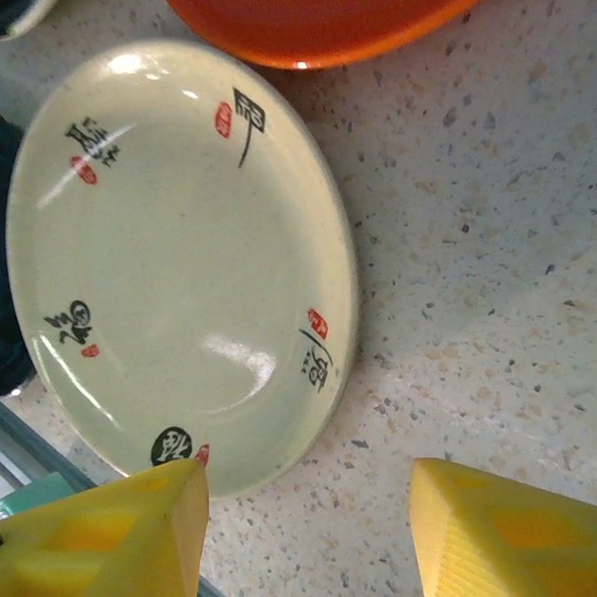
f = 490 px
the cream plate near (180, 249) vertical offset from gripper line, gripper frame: 1.0 centimeters up
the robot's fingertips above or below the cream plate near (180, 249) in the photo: below
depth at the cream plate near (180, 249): 18.1 centimeters
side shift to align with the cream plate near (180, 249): 4.6 centimeters to the left
